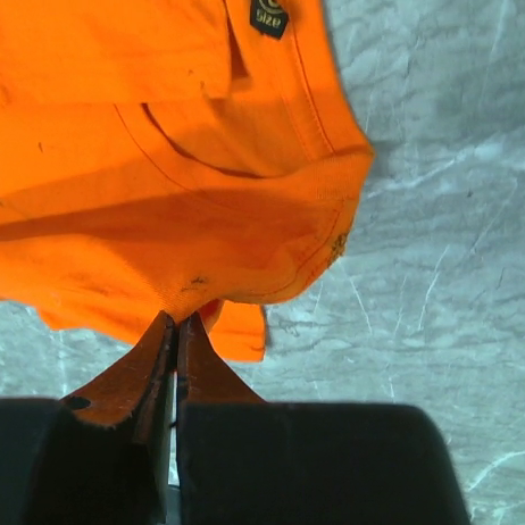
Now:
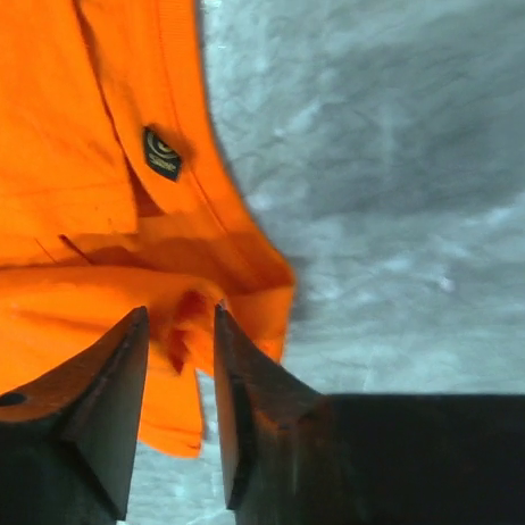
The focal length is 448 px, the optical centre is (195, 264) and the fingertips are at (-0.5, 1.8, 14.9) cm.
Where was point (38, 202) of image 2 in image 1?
[131, 66]
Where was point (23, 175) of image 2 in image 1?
[120, 36]
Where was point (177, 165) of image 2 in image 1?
[284, 21]
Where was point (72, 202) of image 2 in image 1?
[166, 66]
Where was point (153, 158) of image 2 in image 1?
[260, 14]
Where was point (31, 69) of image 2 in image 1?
out of view
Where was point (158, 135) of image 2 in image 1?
out of view
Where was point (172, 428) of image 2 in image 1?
[236, 331]
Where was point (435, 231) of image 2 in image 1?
out of view
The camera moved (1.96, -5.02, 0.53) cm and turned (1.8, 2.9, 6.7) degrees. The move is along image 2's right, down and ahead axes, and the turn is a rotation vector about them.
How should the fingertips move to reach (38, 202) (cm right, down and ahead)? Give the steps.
In image 1: (131, 66)
Lens distortion: small
With the camera's turn undone = (131, 66) rotated by (-1.8, -2.9, -6.7) degrees = (87, 91)
Disparity in y = 91 - 202 = -111 px
Pixels from centre = 91 - 264 = -173 px
Depth = (focal length * move down - pixels from centre * move ahead) / disparity = (448 * (-5.02) - (-173) * 0.53) / (-111) = (-2248.96 - (-91.69)) / (-111) = -2157.27 / (-111) = 19.4 cm
Right of the camera = (x - centre x) * depth / focal length = (38 - 195) * 19.4 / 448 = -6.8 cm
Down from the camera = (y - centre y) * depth / focal length = (202 - 264) * 19.4 / 448 = -2.7 cm
From the fingertips = (right, down, depth) - fingertips = (-6.8, -2.7, 19.4) - (-0.5, 1.8, 14.9) = (-6.3, -4.5, 4.5) cm
Between the fingers? no
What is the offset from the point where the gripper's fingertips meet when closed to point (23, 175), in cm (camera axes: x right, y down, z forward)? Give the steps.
In image 1: (120, 36)
Lens distortion: small
With the camera's turn undone = (120, 36) rotated by (-1.8, -2.9, -6.7) degrees = (73, 63)
Disparity in y = 63 - 175 = -112 px
Pixels from centre = 63 - 264 = -201 px
Depth = (focal length * move down - pixels from centre * move ahead) / disparity = (448 * (-5.02) - (-201) * 0.53) / (-112) = (-2248.96 - (-106.53)) / (-112) = -2142.43 / (-112) = 19.1 cm
Right of the camera = (x - centre x) * depth / focal length = (23 - 195) * 19.1 / 448 = -7.3 cm
Down from the camera = (y - centre y) * depth / focal length = (175 - 264) * 19.1 / 448 = -3.8 cm
From the fingertips = (right, down, depth) - fingertips = (-7.3, -3.8, 19.1) - (-0.5, 1.8, 14.9) = (-6.8, -5.6, 4.2) cm
Between the fingers? no
